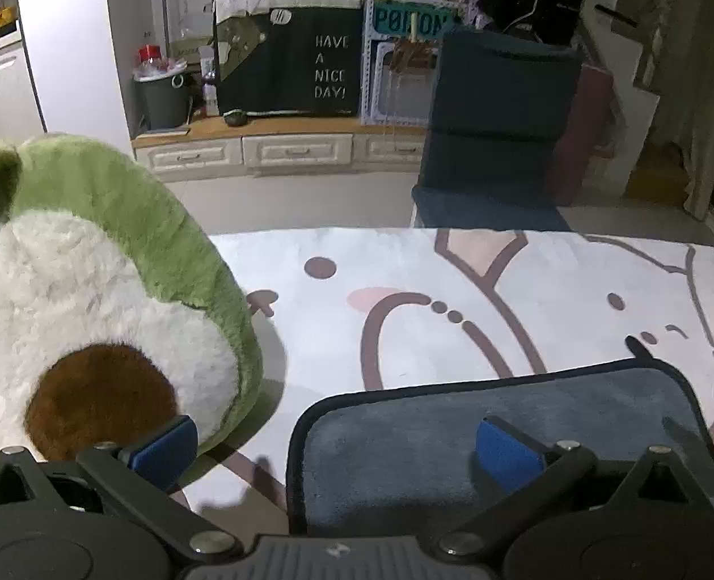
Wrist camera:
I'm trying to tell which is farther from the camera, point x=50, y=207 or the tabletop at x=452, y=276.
The tabletop at x=452, y=276
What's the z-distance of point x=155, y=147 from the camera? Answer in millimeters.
1674 mm
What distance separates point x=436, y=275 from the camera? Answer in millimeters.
332 mm
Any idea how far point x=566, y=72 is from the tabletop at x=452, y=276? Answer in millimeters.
856 mm
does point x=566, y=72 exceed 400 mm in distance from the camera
Yes
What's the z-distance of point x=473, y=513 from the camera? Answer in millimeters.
189 mm
